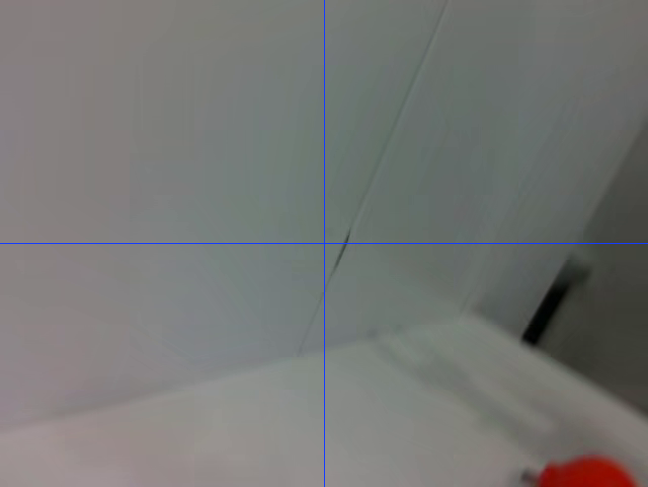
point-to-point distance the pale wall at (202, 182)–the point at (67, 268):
10.8 cm
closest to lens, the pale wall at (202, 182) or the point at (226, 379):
The pale wall at (202, 182)
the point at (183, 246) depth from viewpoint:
46.3 cm
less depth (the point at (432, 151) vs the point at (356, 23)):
The point at (356, 23)
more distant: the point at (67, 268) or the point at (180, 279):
The point at (180, 279)
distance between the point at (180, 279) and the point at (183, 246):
3.1 cm
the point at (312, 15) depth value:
44.0 cm
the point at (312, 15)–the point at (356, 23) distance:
4.6 cm
